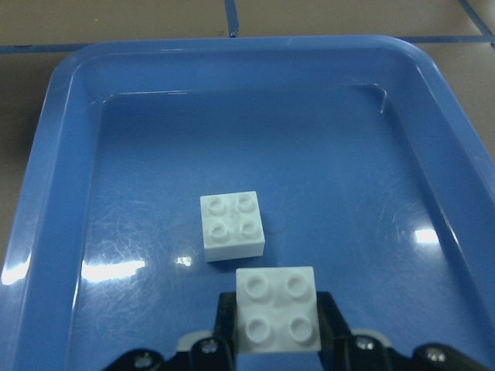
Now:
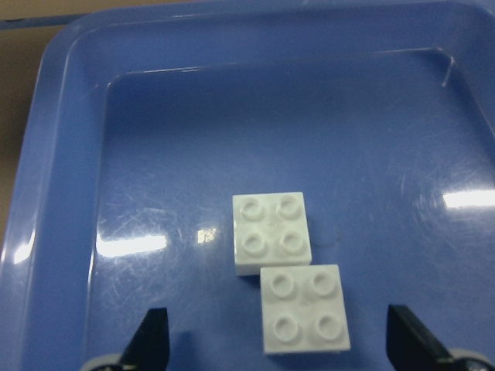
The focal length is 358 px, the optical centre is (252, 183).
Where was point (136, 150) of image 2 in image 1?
[124, 155]
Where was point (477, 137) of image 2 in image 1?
[401, 154]
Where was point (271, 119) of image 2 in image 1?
[237, 134]
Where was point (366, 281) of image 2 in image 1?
[305, 261]
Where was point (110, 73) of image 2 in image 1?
[106, 93]
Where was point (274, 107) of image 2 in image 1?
[240, 125]
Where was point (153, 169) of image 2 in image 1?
[137, 171]
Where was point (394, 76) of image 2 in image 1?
[339, 104]
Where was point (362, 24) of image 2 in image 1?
[313, 62]
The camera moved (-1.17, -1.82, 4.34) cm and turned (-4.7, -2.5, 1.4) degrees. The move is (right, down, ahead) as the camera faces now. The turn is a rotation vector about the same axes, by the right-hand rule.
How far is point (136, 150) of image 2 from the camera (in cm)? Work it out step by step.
In image 1: (124, 155)
Lens distortion: small
Without the rotation = (124, 155) rotated by (4.7, 2.5, -1.4) degrees = (139, 129)
Shift in y = 129 - 150 = -21 px
Pixels from centre = 129 - 183 = -54 px
Depth = (focal length · move down - pixels from centre · move ahead) / shift = (358 · (-1.82) - (-54) · 4.34) / (-21) = (-651.56 - (-234.36)) / (-21) = -417.2 / (-21) = 19.9 cm
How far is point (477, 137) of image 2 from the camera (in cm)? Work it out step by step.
In image 1: (401, 154)
Lens distortion: small
Without the rotation = (401, 154) rotated by (4.7, 2.5, -1.4) degrees = (420, 119)
Shift in x = 420 - 477 = -57 px
Pixels from centre = 420 - 252 = 168 px
Depth = (focal length · move right - pixels from centre · move ahead) / shift = (358 · (-1.17) - 168 · 4.34) / (-57) = (-418.86 - 729.12) / (-57) = -1147.98 / (-57) = 20.1 cm
